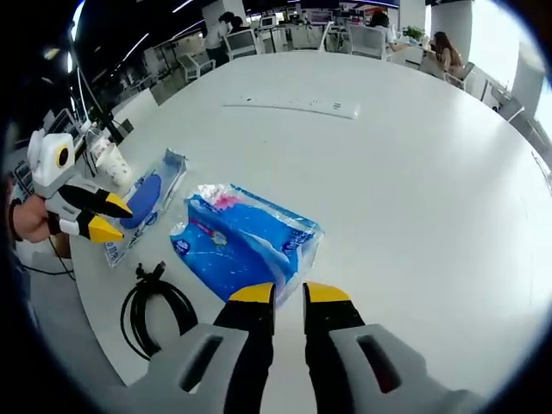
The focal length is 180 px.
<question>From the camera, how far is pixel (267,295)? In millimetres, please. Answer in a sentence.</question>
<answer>The camera sees pixel (267,295) at a depth of 86mm.</answer>
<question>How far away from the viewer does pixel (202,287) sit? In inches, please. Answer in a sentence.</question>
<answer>The range from the camera to pixel (202,287) is 6.2in.</answer>
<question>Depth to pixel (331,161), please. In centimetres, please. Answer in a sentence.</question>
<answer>The distance from the camera to pixel (331,161) is 22.2cm.</answer>
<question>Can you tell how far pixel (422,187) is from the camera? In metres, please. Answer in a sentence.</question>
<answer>Along the camera's viewing axis, pixel (422,187) is 0.180m out.</answer>
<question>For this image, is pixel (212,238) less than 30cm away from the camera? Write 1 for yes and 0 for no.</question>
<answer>1</answer>
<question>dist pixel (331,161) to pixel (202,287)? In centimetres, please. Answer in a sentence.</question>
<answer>The straight-line distance between pixel (331,161) and pixel (202,287) is 20.9cm.</answer>
